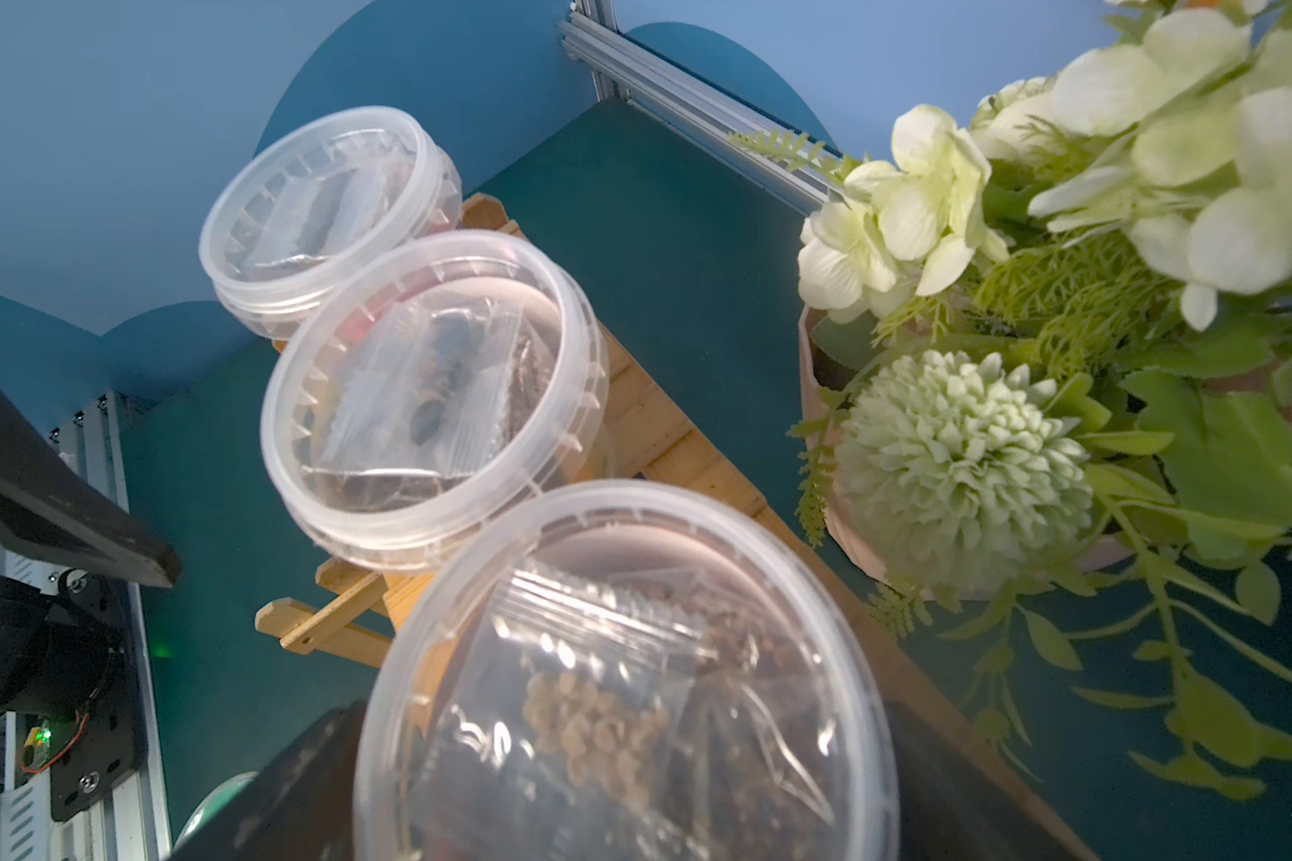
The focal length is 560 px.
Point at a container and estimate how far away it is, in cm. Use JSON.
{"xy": [351, 187], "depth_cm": 15.2}
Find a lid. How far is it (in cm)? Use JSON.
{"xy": [435, 396], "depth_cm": 11.2}
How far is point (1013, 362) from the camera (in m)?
0.164
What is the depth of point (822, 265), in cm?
18.8
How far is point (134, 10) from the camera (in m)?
0.477
